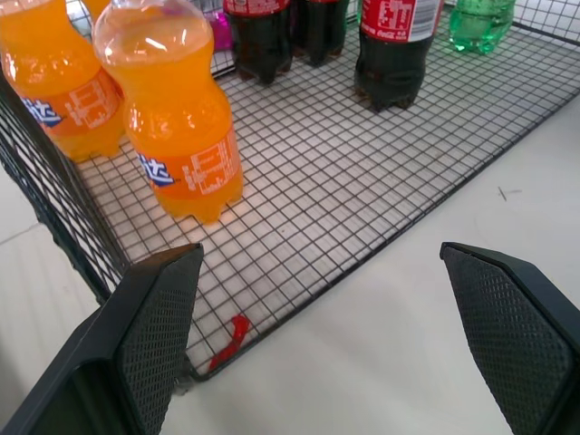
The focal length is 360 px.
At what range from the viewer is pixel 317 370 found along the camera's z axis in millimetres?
186

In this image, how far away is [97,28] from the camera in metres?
0.16

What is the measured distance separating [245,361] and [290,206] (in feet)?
0.37

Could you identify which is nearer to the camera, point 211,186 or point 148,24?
point 148,24

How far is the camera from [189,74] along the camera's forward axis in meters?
0.18

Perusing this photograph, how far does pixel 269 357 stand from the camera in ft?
0.63

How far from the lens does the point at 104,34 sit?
0.526 ft

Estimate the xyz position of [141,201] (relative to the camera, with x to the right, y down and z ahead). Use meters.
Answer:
(-0.110, -0.013, 0.268)

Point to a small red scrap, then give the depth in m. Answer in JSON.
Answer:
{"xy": [238, 333], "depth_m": 0.202}

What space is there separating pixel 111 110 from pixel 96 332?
260 millimetres

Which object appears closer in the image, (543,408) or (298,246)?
(543,408)

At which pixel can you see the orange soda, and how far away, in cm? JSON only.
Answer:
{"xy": [177, 109], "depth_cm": 18.4}

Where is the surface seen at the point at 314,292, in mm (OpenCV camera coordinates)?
(15, 44, 215)

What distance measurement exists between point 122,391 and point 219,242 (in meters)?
0.19

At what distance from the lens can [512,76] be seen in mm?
342

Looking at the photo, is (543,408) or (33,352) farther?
(33,352)

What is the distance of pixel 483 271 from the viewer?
0.271ft

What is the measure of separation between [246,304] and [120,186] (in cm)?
14.5

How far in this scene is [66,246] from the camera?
100 millimetres
